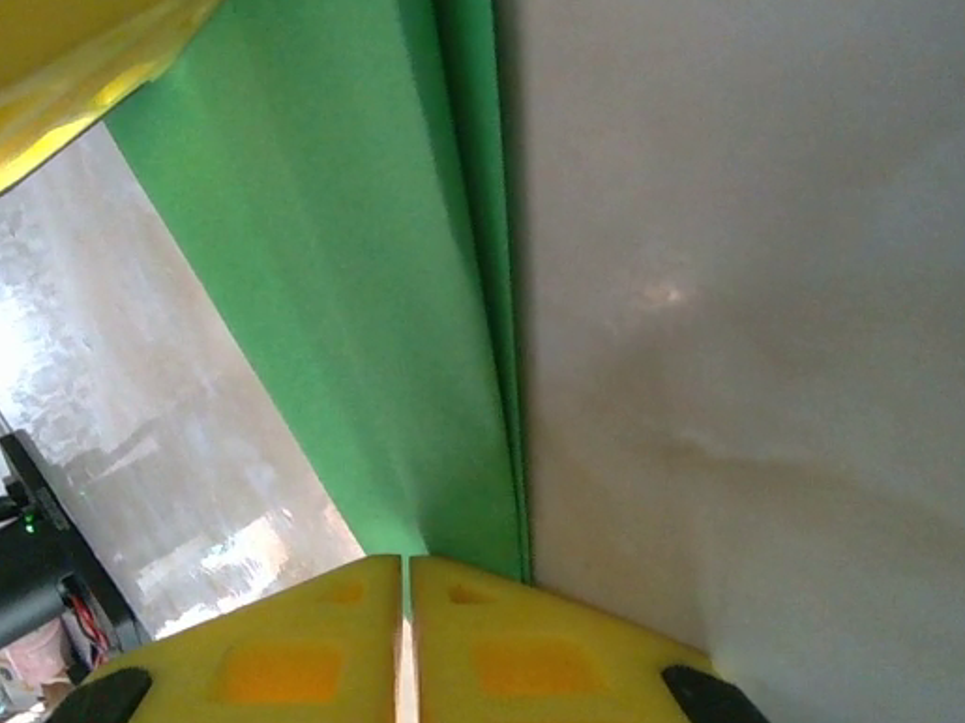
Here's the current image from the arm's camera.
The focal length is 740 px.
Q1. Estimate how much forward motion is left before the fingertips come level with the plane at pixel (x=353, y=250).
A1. 7 mm

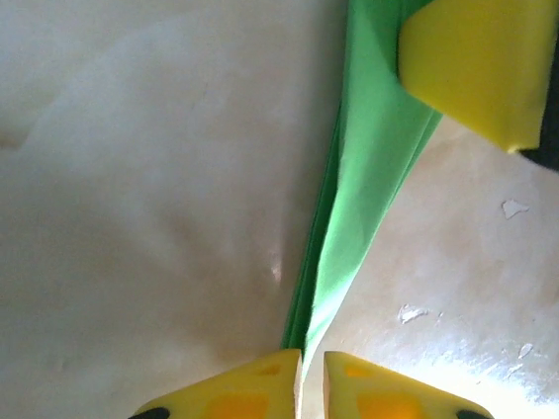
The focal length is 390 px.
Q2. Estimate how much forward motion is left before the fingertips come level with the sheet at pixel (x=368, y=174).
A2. 21 mm

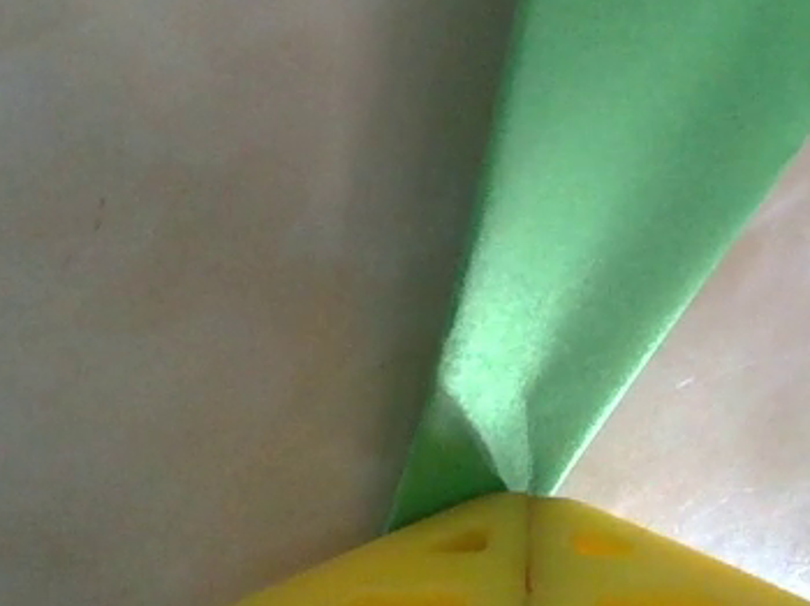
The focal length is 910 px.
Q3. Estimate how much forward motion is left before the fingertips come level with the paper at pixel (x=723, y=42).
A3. 24 mm

